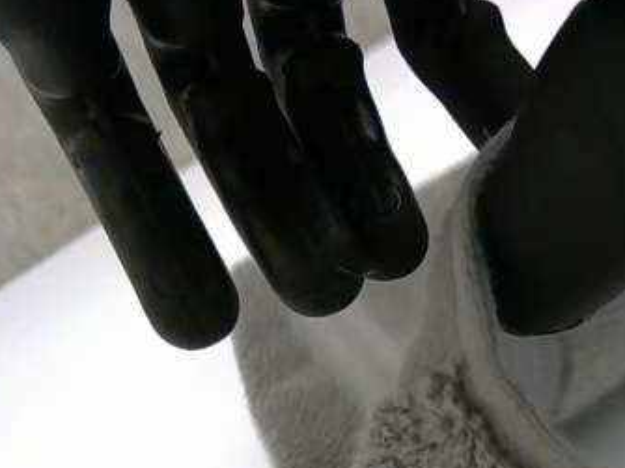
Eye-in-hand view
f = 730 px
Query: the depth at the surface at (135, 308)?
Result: Roughly 58.1 centimeters.
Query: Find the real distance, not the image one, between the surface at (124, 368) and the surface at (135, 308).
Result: Roughly 7.0 centimeters.
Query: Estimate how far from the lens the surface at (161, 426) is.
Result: Approximately 44.0 centimeters.
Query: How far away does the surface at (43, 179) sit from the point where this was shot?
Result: It's roughly 74.7 centimeters from the lens.
